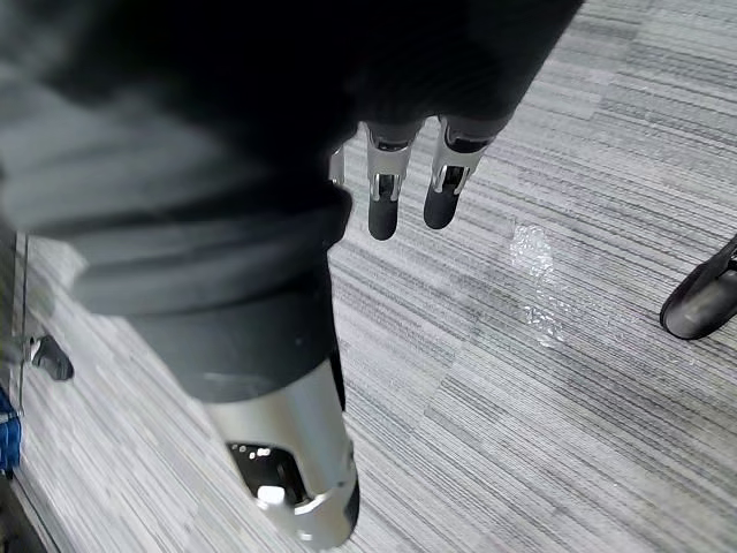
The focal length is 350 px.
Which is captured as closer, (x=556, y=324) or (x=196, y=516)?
(x=556, y=324)

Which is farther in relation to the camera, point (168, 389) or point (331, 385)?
point (168, 389)

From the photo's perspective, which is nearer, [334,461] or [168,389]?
[334,461]

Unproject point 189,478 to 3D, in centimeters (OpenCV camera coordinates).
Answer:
(-52.5, 58.7, 108.4)

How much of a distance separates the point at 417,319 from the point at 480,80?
0.586 m

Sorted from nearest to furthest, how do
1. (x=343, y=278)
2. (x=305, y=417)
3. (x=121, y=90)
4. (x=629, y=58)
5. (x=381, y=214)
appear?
1. (x=121, y=90)
2. (x=305, y=417)
3. (x=381, y=214)
4. (x=629, y=58)
5. (x=343, y=278)

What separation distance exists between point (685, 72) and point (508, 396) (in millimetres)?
506

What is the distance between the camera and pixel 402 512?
0.672 m

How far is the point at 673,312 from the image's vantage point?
1.512 feet

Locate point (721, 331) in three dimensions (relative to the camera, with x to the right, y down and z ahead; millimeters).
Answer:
(466, 53, 441)

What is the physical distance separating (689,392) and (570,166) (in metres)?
0.347

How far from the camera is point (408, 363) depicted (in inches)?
25.24

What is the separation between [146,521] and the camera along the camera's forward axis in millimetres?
1265

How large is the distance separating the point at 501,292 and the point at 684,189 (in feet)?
0.862

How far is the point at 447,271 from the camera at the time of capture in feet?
1.996

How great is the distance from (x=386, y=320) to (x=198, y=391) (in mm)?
614

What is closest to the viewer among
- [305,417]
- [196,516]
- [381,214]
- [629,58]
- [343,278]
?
[305,417]

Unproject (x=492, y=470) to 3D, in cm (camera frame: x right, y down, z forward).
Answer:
(22.1, 29.9, 57.6)

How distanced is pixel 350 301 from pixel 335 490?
635mm

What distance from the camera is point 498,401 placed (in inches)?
22.48

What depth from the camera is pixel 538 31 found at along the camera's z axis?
6.3cm

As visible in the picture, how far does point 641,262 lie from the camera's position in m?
0.479

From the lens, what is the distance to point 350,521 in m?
0.101
